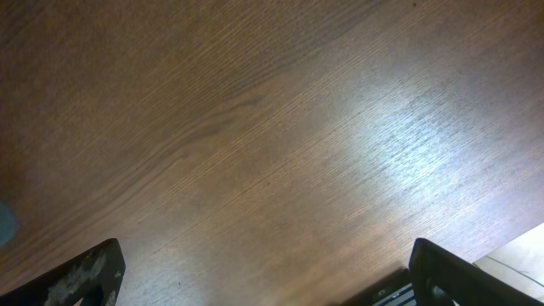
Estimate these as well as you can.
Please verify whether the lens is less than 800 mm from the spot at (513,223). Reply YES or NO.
YES
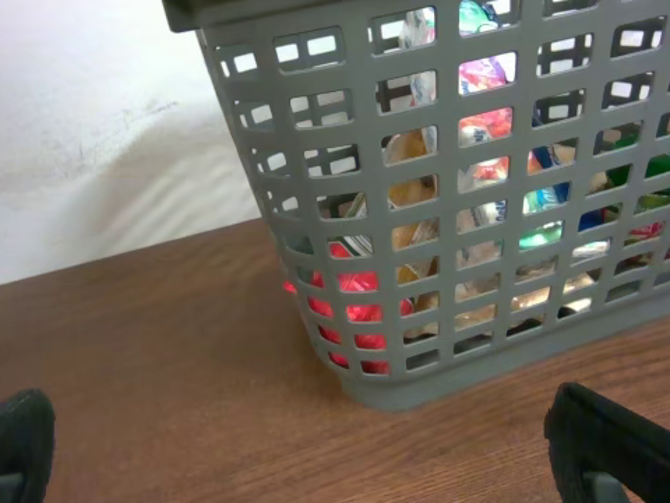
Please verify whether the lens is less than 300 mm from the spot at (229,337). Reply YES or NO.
NO
